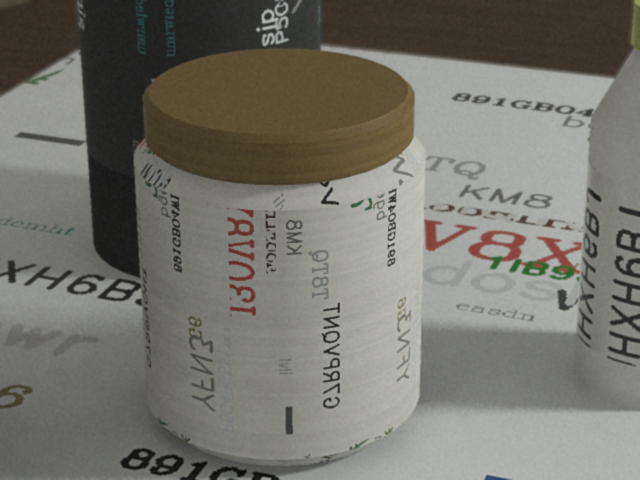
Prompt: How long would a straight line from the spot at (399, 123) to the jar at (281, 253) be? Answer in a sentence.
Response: The segment joining the spot at (399, 123) and the jar at (281, 253) has a length of 2.0 inches.

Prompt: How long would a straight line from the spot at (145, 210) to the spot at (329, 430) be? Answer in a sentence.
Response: The segment joining the spot at (145, 210) and the spot at (329, 430) has a length of 3.3 inches.

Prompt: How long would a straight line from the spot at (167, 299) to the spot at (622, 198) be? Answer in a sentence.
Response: The segment joining the spot at (167, 299) and the spot at (622, 198) has a length of 5.5 inches.

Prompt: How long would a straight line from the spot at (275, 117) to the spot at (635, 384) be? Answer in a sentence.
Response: The segment joining the spot at (275, 117) and the spot at (635, 384) has a length of 5.8 inches.

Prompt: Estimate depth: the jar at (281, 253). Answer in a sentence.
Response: Seen from the camera, the jar at (281, 253) lies at a depth of 17.6 inches.

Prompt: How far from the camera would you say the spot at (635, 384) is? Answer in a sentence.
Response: The distance between the lens and the spot at (635, 384) is 20.0 inches.

